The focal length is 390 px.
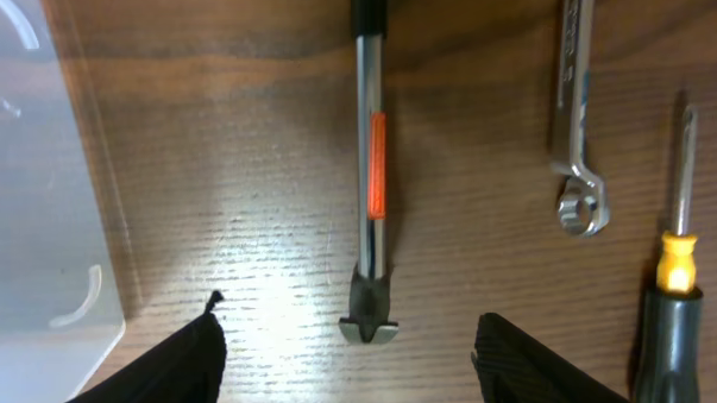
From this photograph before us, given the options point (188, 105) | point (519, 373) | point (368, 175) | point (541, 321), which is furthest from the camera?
point (541, 321)

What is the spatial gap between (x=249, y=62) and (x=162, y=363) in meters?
0.113

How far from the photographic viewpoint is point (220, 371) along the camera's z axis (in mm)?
96

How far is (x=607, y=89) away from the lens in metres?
0.150

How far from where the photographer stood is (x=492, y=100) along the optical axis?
0.494 ft

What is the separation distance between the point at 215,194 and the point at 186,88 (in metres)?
0.043

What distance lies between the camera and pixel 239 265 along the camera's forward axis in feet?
0.555

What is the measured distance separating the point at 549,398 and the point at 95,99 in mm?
177

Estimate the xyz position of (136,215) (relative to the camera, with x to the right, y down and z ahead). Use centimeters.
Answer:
(-9.6, 0.6, 16.3)

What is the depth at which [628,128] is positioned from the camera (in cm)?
15.4

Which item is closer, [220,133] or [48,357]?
[220,133]

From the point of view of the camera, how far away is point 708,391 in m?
0.189

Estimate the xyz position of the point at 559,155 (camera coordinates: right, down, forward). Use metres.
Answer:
(0.077, -0.018, 0.150)

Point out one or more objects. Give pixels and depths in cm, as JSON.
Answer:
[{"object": "container", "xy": [30, 194], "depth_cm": 15.9}, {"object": "silver metal wrench", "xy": [577, 124], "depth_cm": 14.0}, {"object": "screwdriver", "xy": [671, 294], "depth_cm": 15.9}]

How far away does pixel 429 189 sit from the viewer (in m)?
0.160

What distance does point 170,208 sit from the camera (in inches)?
6.38

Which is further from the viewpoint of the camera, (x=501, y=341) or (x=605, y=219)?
(x=605, y=219)

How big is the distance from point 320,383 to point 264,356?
3.1 centimetres
